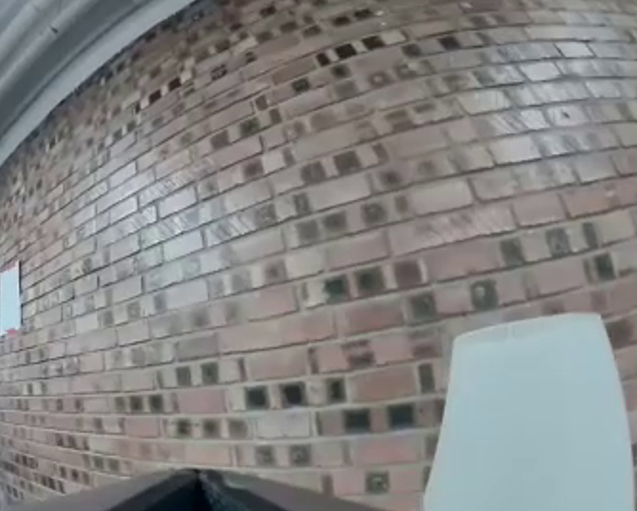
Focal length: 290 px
The spot at pixel (x=191, y=307) or the spot at pixel (x=277, y=71), which one's closer? Reply in plain English.
The spot at pixel (x=191, y=307) is closer.
The spot at pixel (x=20, y=203) or the spot at pixel (x=35, y=508), which one's closer? Reply in plain English.
The spot at pixel (x=35, y=508) is closer.
The spot at pixel (x=374, y=456) or the spot at pixel (x=65, y=164), which one's closer? Reply in plain English.
The spot at pixel (x=374, y=456) is closer.
